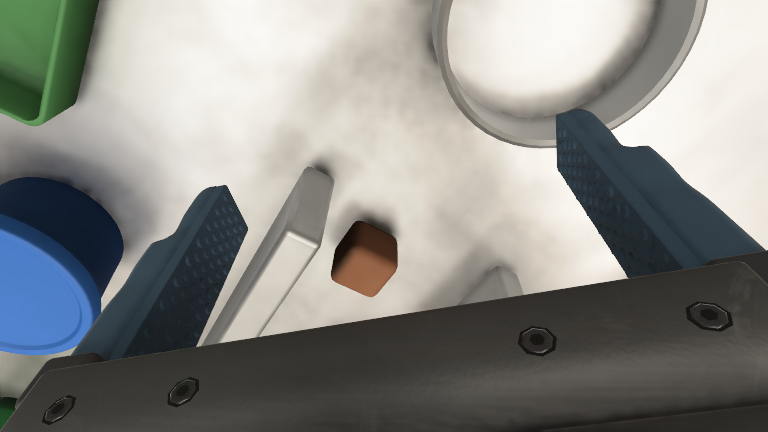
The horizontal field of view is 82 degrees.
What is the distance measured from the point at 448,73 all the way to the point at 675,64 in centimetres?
9.0

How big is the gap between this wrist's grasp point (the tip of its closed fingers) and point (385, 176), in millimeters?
91

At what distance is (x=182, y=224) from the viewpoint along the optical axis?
13.7 cm

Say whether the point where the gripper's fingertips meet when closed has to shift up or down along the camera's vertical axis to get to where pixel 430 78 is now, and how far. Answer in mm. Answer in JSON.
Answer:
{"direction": "up", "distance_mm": 52}

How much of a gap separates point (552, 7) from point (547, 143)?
0.057m

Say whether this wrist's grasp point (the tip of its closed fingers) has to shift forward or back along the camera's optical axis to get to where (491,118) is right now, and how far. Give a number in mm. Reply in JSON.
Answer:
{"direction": "forward", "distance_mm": 51}

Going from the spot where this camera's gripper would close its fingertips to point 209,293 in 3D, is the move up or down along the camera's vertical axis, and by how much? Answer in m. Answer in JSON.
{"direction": "down", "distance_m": 0.036}

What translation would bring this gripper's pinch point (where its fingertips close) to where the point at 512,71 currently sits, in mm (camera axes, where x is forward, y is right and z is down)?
(53, 58, -53)

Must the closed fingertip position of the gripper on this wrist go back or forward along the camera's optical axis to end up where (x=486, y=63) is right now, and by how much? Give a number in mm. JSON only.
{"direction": "forward", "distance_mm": 52}

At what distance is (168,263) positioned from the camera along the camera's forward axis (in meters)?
0.120

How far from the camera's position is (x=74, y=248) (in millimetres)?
225

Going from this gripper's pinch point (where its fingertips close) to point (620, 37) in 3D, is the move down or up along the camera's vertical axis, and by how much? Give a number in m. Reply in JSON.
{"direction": "up", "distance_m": 0.065}

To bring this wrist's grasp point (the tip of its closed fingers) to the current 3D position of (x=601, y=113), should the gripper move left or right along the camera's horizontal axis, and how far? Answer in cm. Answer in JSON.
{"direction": "right", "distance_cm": 9.6}

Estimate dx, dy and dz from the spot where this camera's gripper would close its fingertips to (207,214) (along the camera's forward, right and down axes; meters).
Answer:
(-0.013, -0.057, 0.013)

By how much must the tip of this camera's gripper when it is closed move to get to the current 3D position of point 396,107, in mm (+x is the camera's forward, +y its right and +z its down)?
(68, 4, -40)

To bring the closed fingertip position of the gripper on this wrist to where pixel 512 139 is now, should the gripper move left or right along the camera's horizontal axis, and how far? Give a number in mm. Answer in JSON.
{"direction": "right", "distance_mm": 55}

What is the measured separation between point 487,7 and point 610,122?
7.2 cm

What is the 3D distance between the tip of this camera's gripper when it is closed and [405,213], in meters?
0.105

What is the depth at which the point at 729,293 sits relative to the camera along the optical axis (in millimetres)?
57

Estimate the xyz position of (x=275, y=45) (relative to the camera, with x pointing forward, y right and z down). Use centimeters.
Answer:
(20.5, -5.0, -7.8)
